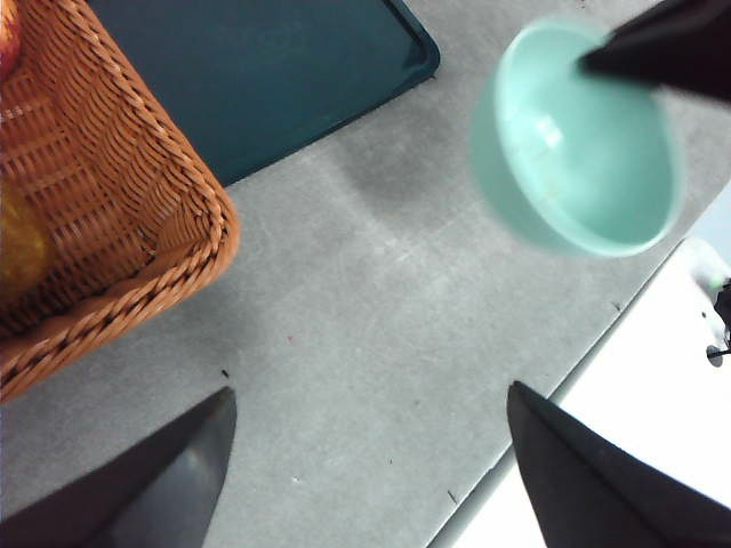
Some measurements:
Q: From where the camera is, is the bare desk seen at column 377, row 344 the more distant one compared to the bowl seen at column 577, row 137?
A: yes
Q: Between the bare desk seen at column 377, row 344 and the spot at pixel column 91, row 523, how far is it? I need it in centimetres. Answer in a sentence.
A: Between the spot at pixel column 91, row 523 and the bare desk seen at column 377, row 344, the distance is 27.4 centimetres.
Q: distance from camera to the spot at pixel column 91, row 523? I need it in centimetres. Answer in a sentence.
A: In this image, the depth of the spot at pixel column 91, row 523 is roughly 7.1 centimetres.
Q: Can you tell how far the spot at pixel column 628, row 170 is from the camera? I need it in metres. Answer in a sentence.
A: Relative to the camera, the spot at pixel column 628, row 170 sits at a depth of 0.285 metres.
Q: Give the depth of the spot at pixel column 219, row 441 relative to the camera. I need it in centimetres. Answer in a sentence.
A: The z-distance from the camera to the spot at pixel column 219, row 441 is 11.0 centimetres.
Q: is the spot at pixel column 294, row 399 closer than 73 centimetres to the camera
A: yes
